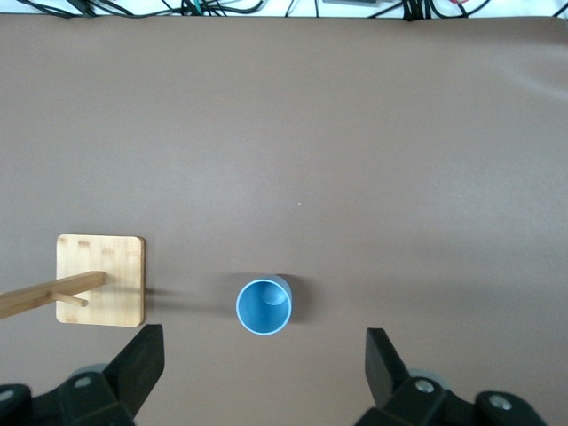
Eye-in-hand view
Which way is the cup at <264, 299> from the fingertips, left or right, and how far? Answer in a sentence.
In the left-right direction, the cup at <264, 299> is displaced from the claw by 2.7 cm to the left.

How much more forward travel do the fingers need to be level with the cup at <264, 299>? Answer in a sentence.
The approach depth from the fingertips to the cup at <264, 299> is about 40.7 cm.

